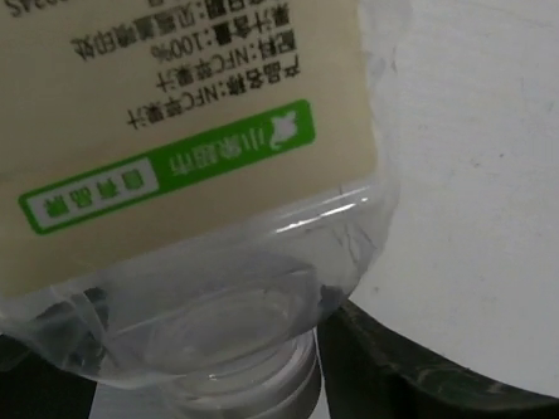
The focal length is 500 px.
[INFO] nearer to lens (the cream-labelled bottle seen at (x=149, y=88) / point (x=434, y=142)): cream-labelled bottle seen at (x=149, y=88)
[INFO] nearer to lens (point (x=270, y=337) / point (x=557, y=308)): point (x=270, y=337)
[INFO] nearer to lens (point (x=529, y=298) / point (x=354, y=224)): point (x=354, y=224)
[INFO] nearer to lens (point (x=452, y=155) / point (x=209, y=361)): point (x=209, y=361)
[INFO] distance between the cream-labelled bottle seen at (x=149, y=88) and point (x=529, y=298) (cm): 18.2
